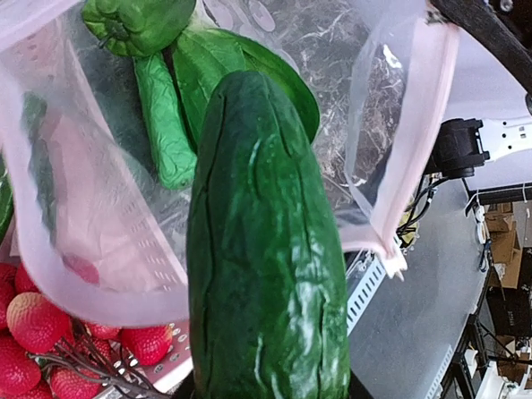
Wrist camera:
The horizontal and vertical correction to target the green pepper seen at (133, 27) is 0.093 metres to the left and 0.136 metres up.
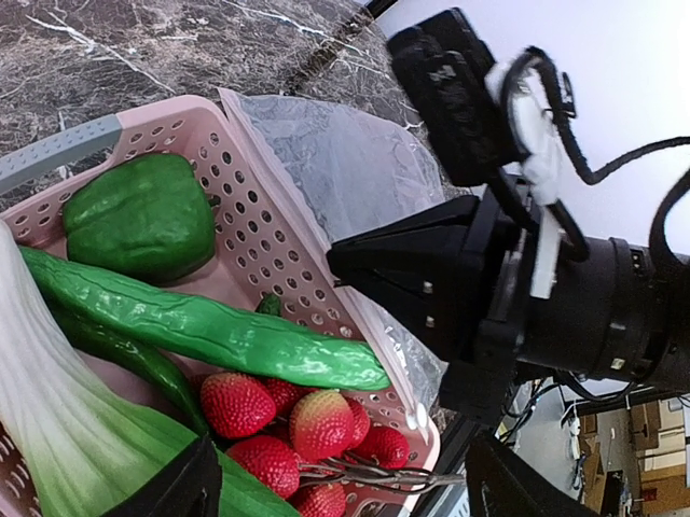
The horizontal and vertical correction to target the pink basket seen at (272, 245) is 0.043 metres to the left and 0.002 metres up.
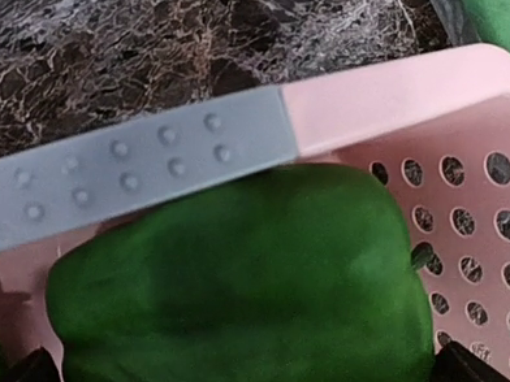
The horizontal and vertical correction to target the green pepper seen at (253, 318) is 0.001 metres to the right and 0.024 metres up.
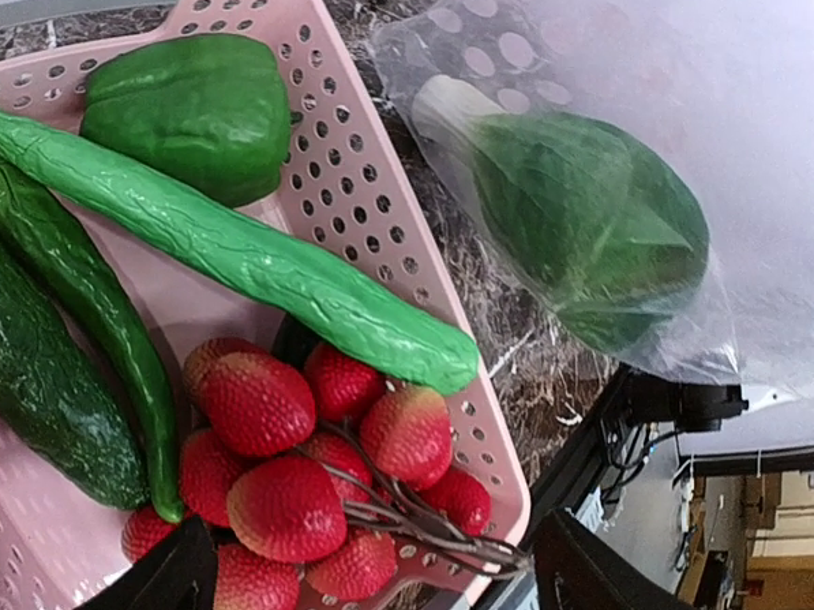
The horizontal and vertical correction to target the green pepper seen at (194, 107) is 0.066 metres to the left and 0.086 metres up.
